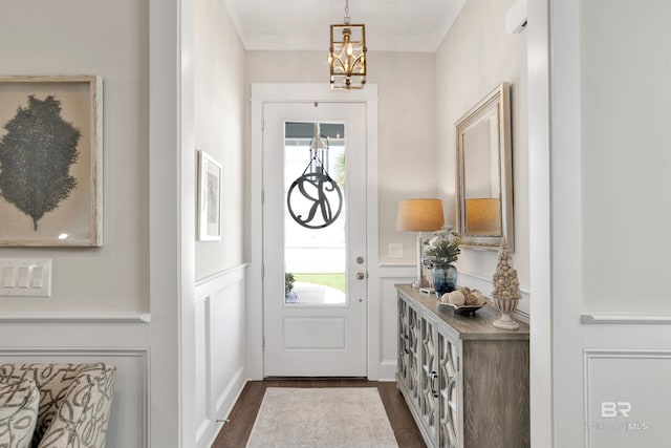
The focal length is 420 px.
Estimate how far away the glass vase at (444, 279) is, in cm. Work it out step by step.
Endpoints: (439, 266), (439, 298)
Real size: about 18.9 cm
Size in pixels = 298 - 266 = 32 px
Distance from the camera = focal length * real size / size in pixels = 420 * 18.9 / 32 = 248.1 cm
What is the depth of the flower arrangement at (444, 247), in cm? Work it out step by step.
Endpoints: (444, 227), (444, 267)
Real size: about 24.0 cm
Size in pixels = 267 - 227 = 40 px
Distance from the camera = focal length * real size / size in pixels = 420 * 24.0 / 40 = 252.0 cm
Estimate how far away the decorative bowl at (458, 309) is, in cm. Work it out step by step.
Endpoints: (438, 303), (483, 306)
Real size: about 21.9 cm
Size in pixels = sqrt((483 - 438)^2 + (306 - 303)^2) = 45 px
Distance from the camera = focal length * real size / size in pixels = 420 * 21.9 / 45 = 204.4 cm
